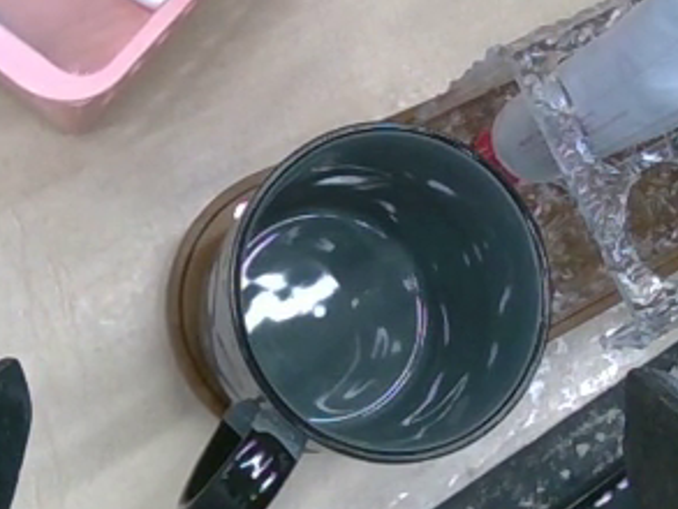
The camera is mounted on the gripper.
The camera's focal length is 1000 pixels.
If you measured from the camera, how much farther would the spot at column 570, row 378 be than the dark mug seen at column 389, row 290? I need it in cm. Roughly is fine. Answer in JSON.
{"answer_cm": 6}
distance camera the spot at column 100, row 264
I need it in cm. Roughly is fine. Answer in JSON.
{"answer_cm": 36}
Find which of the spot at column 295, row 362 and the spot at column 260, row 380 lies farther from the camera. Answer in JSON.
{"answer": "spot at column 295, row 362"}
